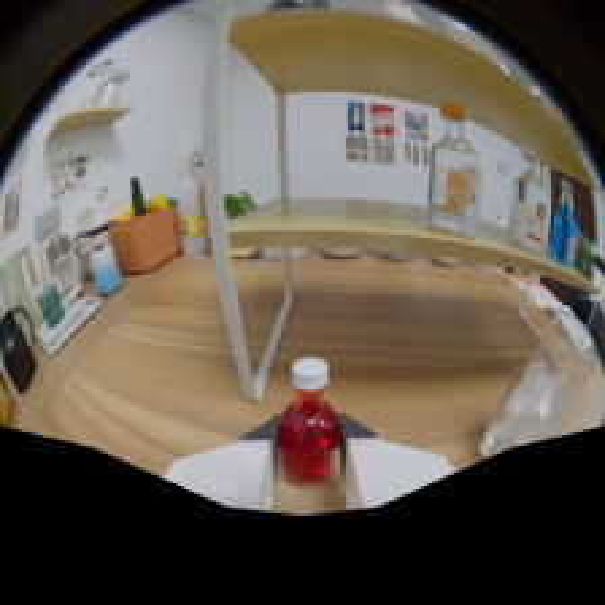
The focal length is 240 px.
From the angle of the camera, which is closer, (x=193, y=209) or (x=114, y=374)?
(x=114, y=374)

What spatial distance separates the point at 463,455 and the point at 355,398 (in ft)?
0.409

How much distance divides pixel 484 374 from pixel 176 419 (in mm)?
343

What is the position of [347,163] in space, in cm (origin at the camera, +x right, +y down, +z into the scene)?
(34.6, -109.8, 158.2)

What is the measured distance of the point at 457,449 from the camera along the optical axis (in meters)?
0.142

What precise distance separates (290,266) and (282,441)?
26.6 centimetres

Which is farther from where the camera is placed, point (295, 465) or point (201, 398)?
point (201, 398)

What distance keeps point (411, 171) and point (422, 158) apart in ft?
0.562

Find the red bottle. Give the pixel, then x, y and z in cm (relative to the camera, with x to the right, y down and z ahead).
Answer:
(309, 433), at (0.3, 6.8, 11.1)

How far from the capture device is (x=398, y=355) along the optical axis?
25.9 cm

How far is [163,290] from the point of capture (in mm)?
424

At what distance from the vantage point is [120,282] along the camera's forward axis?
0.441 m

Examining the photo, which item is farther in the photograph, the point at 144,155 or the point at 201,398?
the point at 144,155

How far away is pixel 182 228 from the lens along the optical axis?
561 mm

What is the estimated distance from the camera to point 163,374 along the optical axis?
0.233 m

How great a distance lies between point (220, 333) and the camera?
303mm

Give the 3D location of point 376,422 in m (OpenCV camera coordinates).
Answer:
(0.066, 0.106, 0.184)

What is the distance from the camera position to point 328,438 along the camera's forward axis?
114 millimetres
